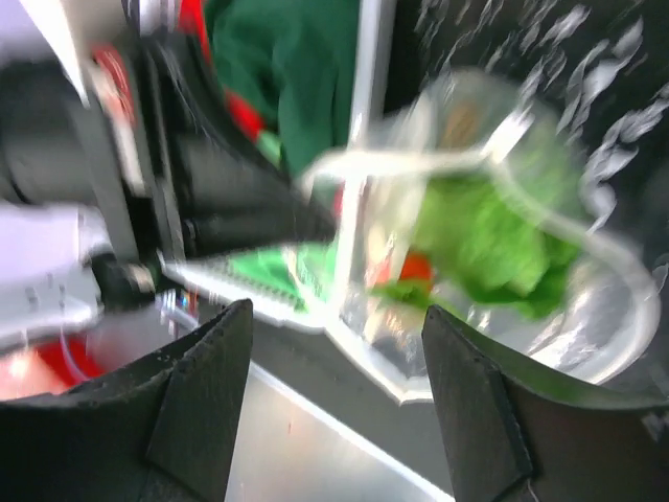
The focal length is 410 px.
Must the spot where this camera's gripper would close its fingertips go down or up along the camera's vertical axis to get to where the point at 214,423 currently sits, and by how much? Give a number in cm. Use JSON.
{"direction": "down", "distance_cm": 2.3}

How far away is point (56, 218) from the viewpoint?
2.424 feet

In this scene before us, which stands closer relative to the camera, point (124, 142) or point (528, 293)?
point (124, 142)

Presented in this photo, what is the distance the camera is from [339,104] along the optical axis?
0.291m

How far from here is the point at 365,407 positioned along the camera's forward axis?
18.74 inches

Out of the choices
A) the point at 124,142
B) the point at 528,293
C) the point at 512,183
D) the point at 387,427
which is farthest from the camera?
the point at 387,427

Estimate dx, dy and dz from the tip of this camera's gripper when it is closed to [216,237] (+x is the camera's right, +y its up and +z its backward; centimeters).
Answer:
(-5.8, 2.8, -5.2)

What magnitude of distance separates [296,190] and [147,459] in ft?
0.481

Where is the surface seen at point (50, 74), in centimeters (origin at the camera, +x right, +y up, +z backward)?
(-10.9, 6.8, -15.3)

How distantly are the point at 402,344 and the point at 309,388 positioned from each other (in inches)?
12.48

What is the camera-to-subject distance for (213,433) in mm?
103

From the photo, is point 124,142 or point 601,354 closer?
point 124,142

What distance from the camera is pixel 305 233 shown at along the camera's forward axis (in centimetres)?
21.2

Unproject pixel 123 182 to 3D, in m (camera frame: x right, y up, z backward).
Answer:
(-0.081, 0.028, -0.153)

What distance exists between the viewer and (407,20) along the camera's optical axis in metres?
0.357

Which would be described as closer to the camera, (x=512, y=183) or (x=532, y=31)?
(x=512, y=183)

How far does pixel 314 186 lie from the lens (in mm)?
199

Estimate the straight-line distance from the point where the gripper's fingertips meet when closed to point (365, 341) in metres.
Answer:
0.085

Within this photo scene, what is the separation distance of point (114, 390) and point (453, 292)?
9.27 inches

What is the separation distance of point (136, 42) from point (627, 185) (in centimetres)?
32.3

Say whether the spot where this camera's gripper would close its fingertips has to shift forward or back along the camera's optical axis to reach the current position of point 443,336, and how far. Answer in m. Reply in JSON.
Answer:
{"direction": "back", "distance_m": 0.032}

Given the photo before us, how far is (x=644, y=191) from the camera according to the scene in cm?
29.2

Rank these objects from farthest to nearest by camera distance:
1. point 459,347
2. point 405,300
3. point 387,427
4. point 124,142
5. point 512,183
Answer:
1. point 387,427
2. point 405,300
3. point 512,183
4. point 124,142
5. point 459,347

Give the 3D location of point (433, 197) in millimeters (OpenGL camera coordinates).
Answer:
(63, 39, -274)

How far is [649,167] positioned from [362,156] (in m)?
0.236

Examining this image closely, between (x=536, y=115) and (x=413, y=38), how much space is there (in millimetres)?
127

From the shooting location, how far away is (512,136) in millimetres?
165
